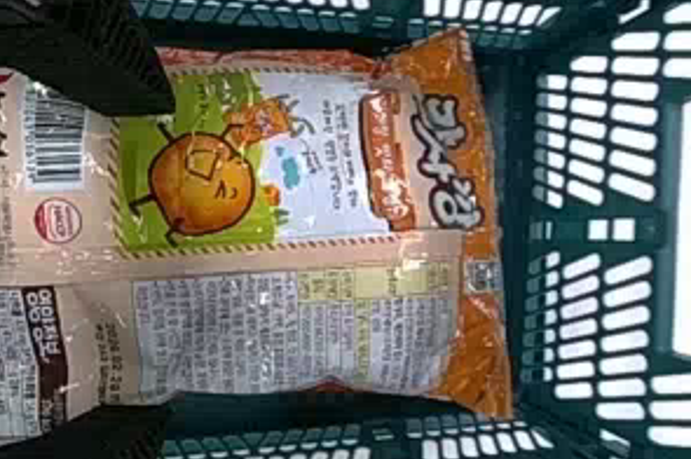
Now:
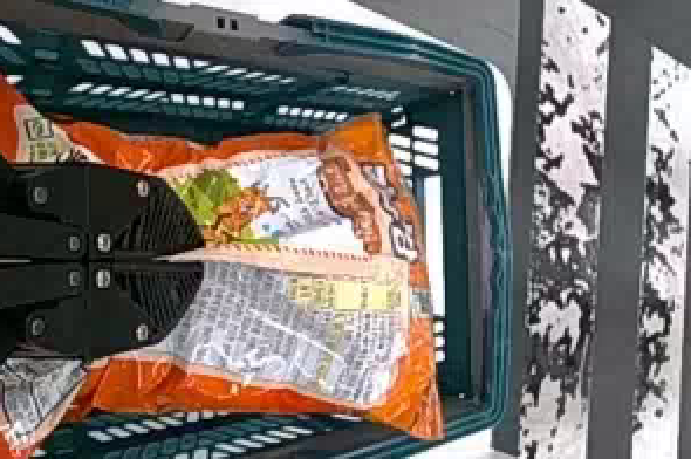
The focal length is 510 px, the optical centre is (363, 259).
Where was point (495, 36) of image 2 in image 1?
out of view
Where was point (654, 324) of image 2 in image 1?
out of view
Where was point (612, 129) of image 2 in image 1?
out of view
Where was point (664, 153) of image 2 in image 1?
out of view
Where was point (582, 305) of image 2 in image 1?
out of view
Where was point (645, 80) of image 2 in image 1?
out of view
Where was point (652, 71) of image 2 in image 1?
out of view
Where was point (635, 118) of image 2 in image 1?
out of view
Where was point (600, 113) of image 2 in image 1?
out of view
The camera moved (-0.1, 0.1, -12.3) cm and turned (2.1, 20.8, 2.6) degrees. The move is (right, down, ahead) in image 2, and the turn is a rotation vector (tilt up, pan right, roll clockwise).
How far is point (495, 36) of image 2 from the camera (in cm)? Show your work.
Match in image 1: out of view, so can't triangulate
Estimated depth ~ 154.1 cm
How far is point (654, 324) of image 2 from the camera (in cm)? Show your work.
Match in image 1: out of view, so can't triangulate
Estimated depth ~ 218.9 cm
